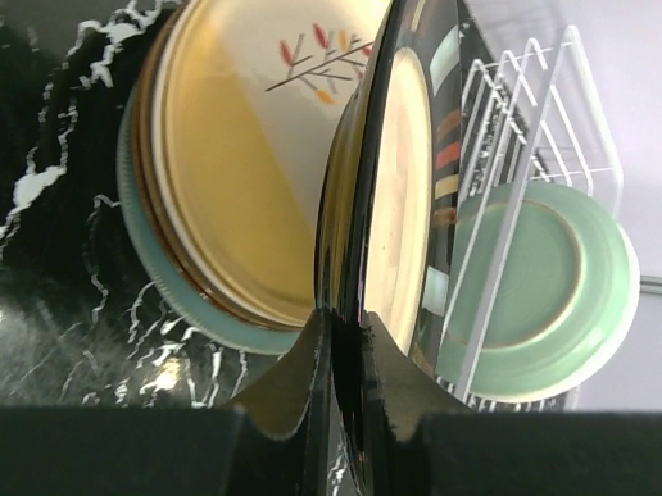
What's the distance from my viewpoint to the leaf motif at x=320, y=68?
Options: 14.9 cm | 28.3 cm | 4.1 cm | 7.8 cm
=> 28.3 cm
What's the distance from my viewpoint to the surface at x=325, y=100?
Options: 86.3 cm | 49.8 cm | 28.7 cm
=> 28.7 cm
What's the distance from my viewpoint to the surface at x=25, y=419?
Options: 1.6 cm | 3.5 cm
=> 3.5 cm
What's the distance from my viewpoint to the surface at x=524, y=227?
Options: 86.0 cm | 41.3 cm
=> 41.3 cm
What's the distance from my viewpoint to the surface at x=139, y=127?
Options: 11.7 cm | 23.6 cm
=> 23.6 cm
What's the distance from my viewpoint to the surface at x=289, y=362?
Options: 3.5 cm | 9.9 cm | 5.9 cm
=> 9.9 cm
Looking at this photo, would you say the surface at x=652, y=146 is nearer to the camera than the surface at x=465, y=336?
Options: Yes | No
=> No
